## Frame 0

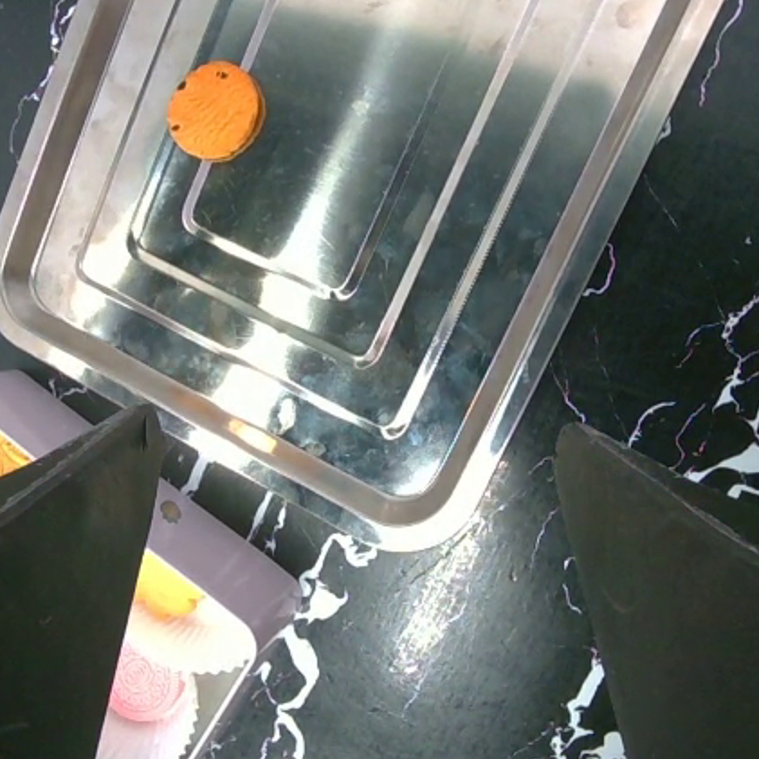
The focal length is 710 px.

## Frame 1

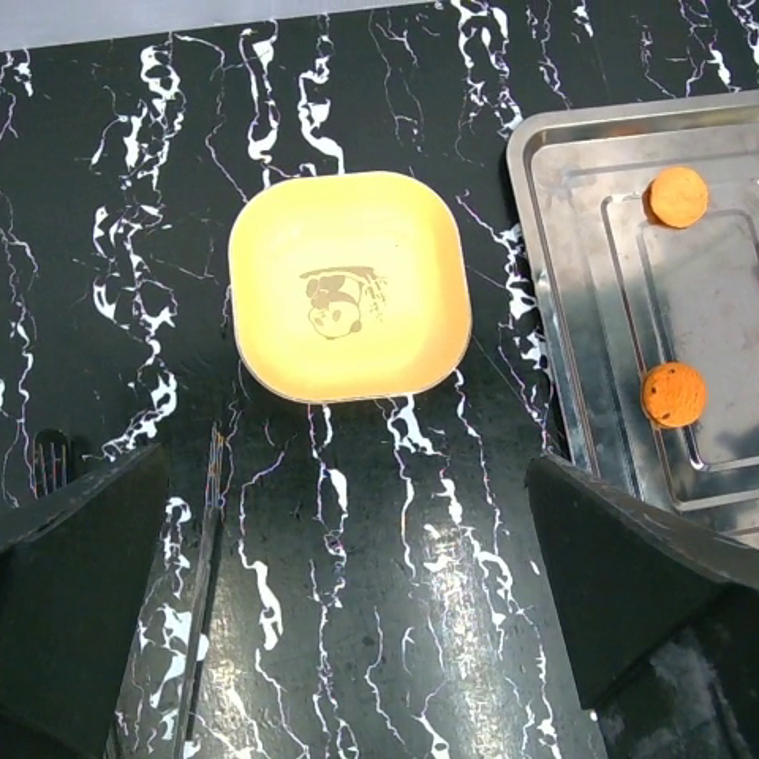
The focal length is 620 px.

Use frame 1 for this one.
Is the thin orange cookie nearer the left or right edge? right
